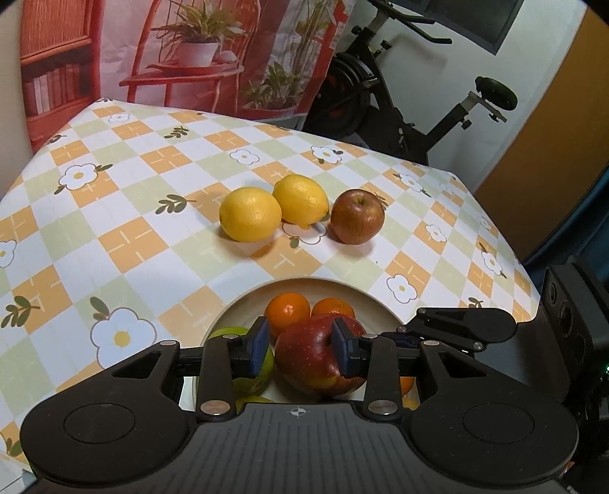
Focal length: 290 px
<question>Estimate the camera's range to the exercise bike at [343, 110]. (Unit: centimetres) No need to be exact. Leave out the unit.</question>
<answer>130</answer>
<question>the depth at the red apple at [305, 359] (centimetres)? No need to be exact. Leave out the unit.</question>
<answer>16</answer>
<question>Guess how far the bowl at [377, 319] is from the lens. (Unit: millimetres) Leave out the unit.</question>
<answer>257</answer>
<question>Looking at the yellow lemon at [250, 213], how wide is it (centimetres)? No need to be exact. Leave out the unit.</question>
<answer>6</answer>
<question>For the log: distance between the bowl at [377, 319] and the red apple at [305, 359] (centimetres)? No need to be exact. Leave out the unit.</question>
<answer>12</answer>
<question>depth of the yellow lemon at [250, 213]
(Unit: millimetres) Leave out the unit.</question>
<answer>256</answer>
